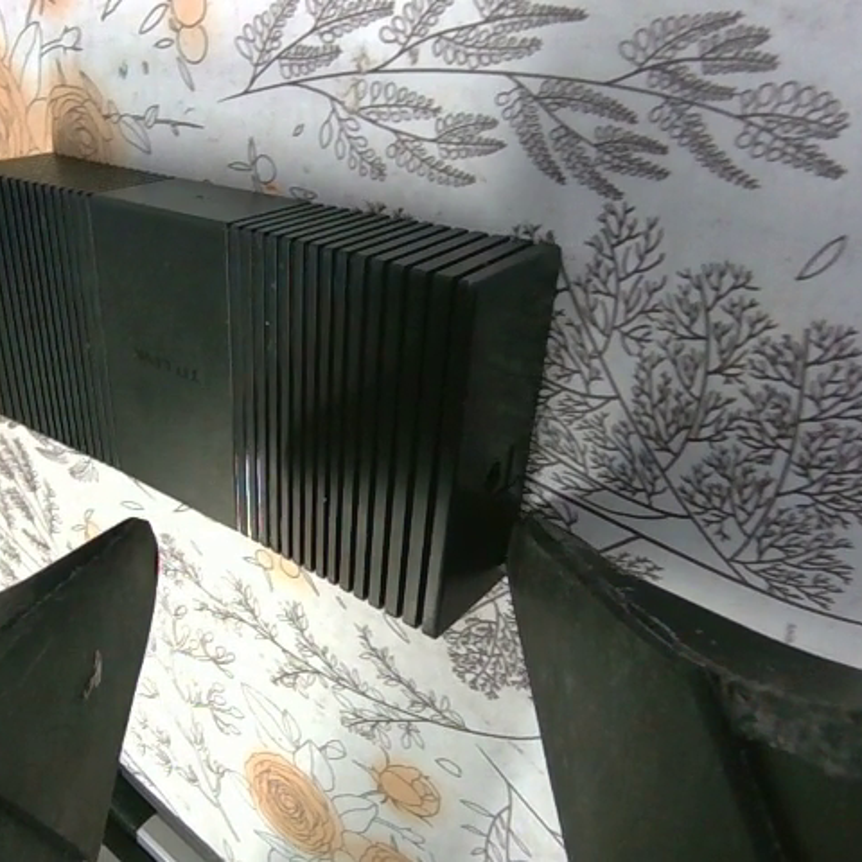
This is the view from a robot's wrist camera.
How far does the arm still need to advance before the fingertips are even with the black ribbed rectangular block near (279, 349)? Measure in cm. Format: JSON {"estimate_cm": 2.0}
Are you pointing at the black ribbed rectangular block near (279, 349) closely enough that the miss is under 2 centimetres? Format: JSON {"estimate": false}
